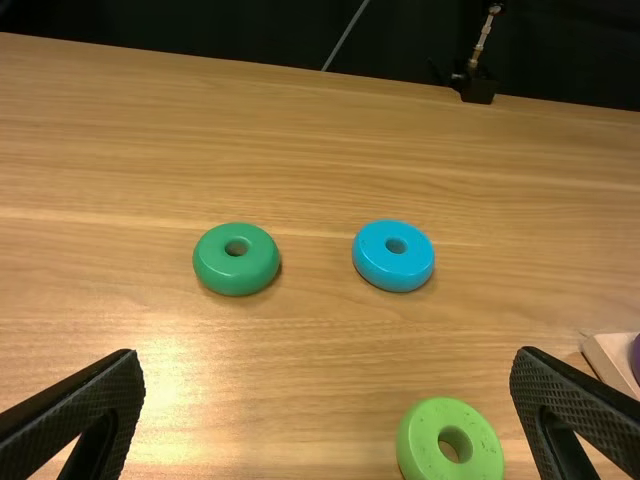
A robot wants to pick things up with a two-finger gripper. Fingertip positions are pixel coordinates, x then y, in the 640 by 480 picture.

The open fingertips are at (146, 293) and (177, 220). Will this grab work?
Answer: No

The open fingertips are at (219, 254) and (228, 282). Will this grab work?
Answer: No

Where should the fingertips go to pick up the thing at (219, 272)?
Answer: [[177, 266], [292, 263]]

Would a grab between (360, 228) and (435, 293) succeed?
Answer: Yes

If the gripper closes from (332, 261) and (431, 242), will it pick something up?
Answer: Yes

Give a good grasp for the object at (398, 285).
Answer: [[340, 242], [443, 280]]

